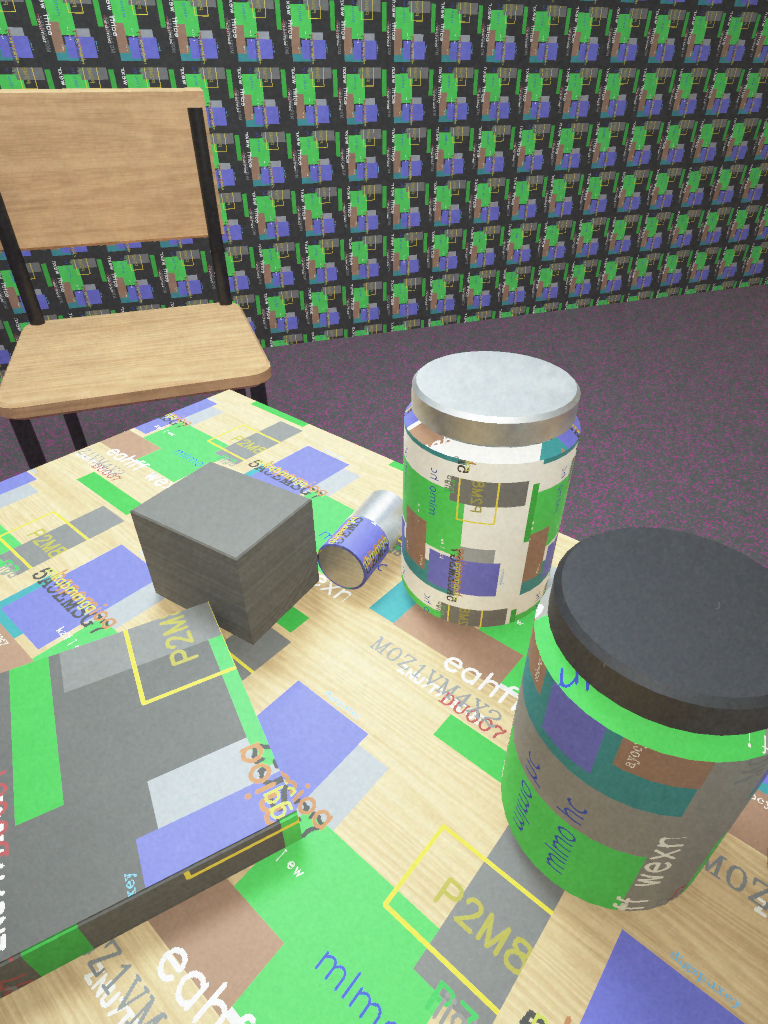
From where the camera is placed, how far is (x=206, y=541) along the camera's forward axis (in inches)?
11.44

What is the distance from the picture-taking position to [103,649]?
28.9 cm

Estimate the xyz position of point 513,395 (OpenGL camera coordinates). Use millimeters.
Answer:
(58, 53, -267)

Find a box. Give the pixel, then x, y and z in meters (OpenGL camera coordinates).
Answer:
[229,547], at (-0.075, -0.017, -0.287)

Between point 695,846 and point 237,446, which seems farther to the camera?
point 237,446

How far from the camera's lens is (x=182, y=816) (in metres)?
0.223

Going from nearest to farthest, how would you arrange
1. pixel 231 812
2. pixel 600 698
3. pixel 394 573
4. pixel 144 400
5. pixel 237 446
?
pixel 600 698, pixel 231 812, pixel 394 573, pixel 237 446, pixel 144 400

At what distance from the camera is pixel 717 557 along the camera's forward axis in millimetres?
188

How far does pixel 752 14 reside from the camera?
2.267 meters

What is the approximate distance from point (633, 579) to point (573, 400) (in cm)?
11.0

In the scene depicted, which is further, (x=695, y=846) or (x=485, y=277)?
(x=485, y=277)

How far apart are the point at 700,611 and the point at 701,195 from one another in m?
3.142

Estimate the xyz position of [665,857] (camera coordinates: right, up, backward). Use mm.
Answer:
(88, -108, -185)

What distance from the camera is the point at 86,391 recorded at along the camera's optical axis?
0.948 meters

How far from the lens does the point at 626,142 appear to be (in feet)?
7.813

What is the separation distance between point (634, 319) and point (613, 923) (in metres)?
2.792

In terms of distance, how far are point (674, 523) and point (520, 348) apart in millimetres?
1149

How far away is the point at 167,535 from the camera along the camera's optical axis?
0.304 m
